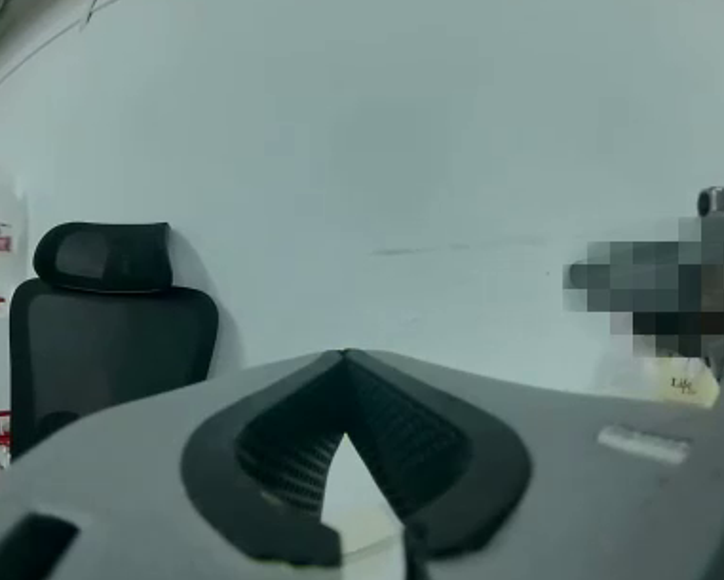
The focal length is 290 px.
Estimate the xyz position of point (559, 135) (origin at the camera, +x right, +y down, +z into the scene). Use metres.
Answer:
(0.432, -0.299, 0.494)

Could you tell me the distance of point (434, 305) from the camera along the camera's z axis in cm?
55.2

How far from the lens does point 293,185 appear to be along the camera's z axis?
552 millimetres

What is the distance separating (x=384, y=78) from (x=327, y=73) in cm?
13.4

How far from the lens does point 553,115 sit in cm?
48.9

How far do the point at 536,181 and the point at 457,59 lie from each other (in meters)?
0.321

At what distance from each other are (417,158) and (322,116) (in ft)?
0.741

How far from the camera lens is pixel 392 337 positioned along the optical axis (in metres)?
0.564

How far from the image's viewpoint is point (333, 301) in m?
0.568

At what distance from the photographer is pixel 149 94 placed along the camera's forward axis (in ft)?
1.841

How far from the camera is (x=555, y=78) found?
1.566ft

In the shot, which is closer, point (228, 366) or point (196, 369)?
point (196, 369)

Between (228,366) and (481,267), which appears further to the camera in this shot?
(228,366)

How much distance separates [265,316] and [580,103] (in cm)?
84.1

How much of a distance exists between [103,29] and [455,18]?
1325mm

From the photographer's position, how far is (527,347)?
544mm

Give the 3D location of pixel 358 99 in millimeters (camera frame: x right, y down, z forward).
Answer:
(-1, -401, 522)

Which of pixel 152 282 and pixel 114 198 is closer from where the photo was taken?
pixel 152 282

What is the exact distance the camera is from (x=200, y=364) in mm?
543

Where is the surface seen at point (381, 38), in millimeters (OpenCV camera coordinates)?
(59, -569, 500)

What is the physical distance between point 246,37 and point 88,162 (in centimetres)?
63.6
